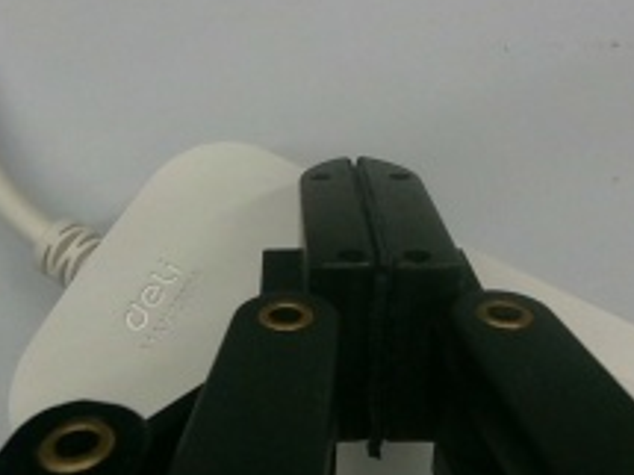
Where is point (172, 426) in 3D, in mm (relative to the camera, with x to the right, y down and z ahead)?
(-16, 21, 69)

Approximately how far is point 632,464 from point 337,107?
0.392ft

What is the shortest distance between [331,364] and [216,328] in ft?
0.109

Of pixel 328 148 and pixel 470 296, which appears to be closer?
pixel 470 296

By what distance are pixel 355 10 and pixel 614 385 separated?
134 mm

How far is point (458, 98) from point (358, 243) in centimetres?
8.4

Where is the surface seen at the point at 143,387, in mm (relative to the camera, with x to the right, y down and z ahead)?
(-27, 23, 98)

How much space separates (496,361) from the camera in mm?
70

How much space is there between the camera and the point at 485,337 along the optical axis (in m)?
0.074

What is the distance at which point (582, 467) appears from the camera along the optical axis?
55 mm

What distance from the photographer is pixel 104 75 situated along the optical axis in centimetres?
17.1

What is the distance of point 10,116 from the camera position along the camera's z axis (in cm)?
16.6

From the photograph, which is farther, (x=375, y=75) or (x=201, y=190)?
(x=375, y=75)

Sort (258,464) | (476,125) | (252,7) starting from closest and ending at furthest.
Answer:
1. (258,464)
2. (476,125)
3. (252,7)

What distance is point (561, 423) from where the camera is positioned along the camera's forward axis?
61 mm

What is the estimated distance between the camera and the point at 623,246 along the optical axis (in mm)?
139

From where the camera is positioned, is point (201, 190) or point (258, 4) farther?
point (258, 4)

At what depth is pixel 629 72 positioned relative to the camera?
15.9cm

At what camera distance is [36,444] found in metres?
0.061

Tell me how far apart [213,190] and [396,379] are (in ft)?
0.175

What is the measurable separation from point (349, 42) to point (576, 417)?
129 millimetres

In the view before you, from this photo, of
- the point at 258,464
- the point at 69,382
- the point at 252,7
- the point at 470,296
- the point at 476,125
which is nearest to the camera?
the point at 258,464

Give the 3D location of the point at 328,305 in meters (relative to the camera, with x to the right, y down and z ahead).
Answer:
(0.001, 0.009, 0.080)
